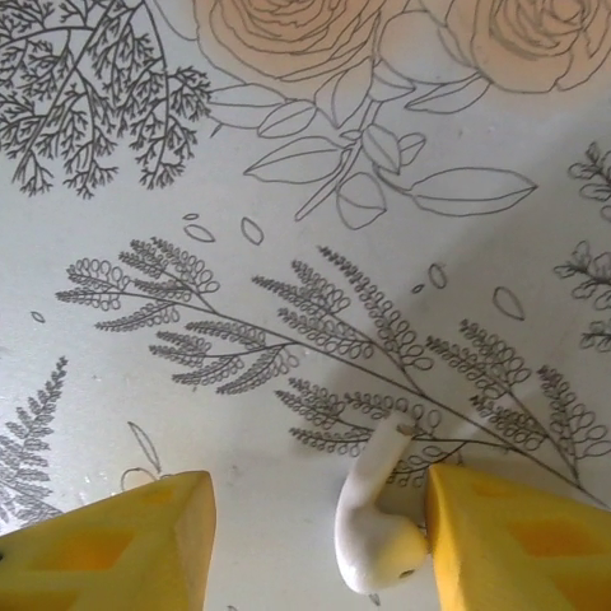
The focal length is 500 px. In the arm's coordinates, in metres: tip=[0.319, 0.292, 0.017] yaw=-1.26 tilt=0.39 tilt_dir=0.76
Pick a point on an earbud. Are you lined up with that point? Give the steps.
Earbud: pixel (379, 546)
Spot straight below the gripper: (323, 486)
Error right in the picture ≈ 0.010 m
Error up in the picture ≈ -0.011 m
Picture right, in the arm's axes = (cos(yaw), sin(yaw)) = (cos(-1.26), sin(-1.26)) = (0.306, -0.952)
Picture up, in the arm's axes = (-sin(yaw), cos(yaw)) = (0.952, 0.306)
Move = error right × picture right + error up × picture up = 0.010 × (0.306, -0.952) + (-0.011) × (0.952, 0.306) = (-0.007, -0.013) m
Target = tip + move = (0.319, 0.292) + (-0.007, -0.013) = (0.312, 0.279) m
Distance to move = √((-0.007)² + (-0.013)²) = 0.015 m
Lined up (within 0.02 m)? 0.015 < 0.02, so yes
